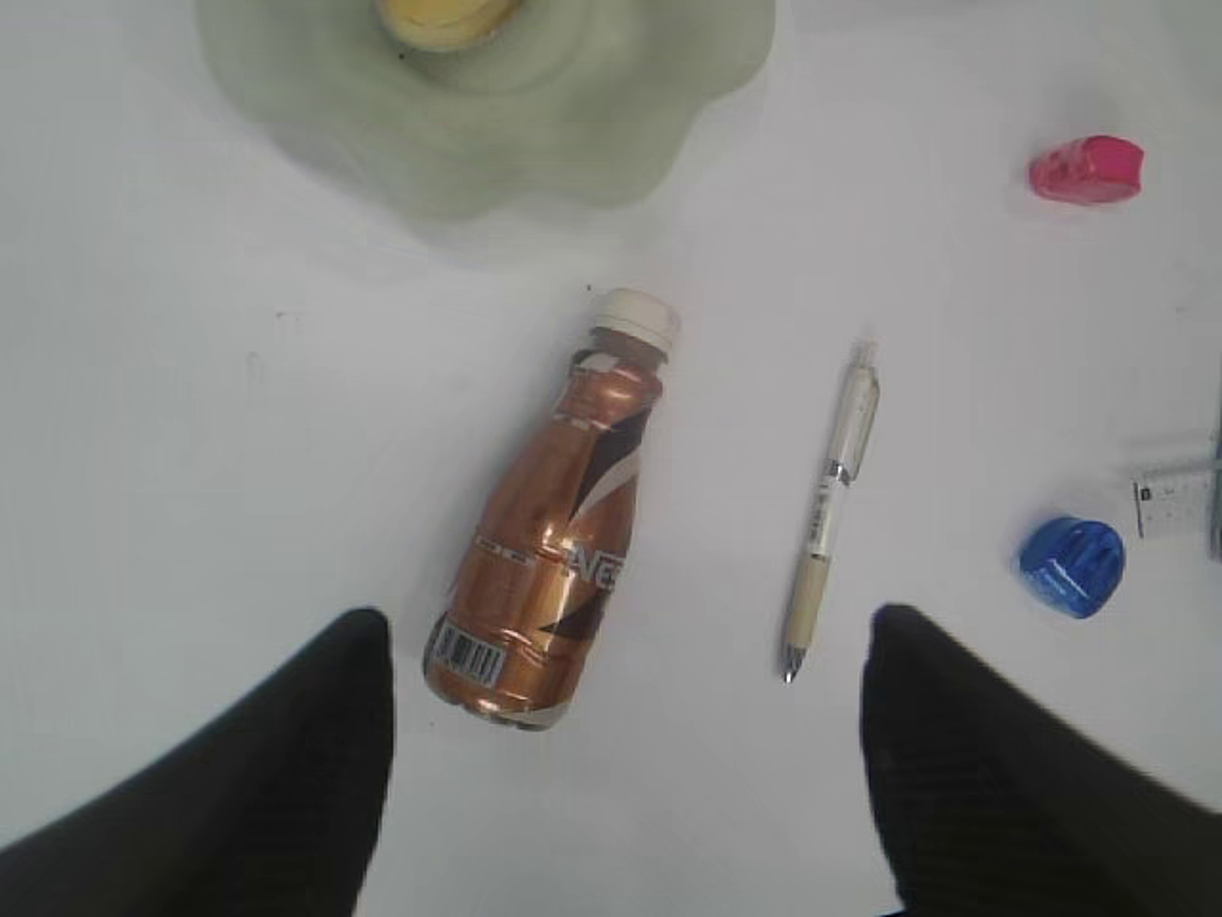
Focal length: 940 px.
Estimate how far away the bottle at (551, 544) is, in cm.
34.0
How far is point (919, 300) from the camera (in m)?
0.414
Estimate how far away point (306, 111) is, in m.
0.372
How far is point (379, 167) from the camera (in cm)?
37.7
